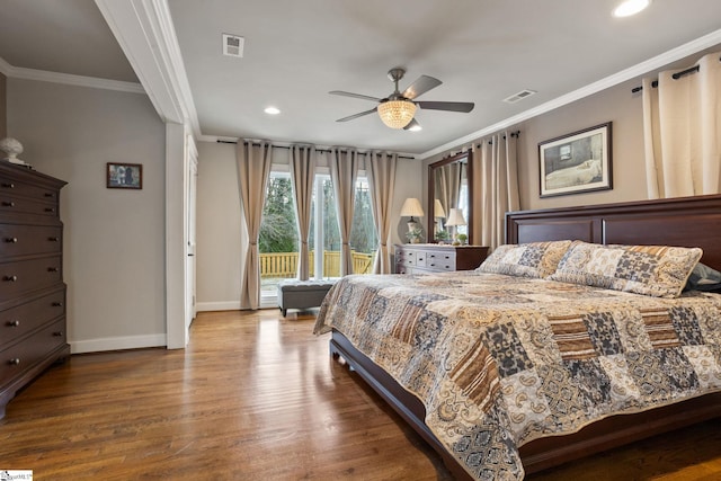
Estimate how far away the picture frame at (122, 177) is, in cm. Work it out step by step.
Edges: (106, 176), (142, 176)
Physical size ≈ 34.4 cm
Apparent size = 142 - 106 = 36 px
Focal length ≈ 360 px
Depth = focal length * physical size / apparent size = 360 * 34.4 / 36 = 344.0 cm
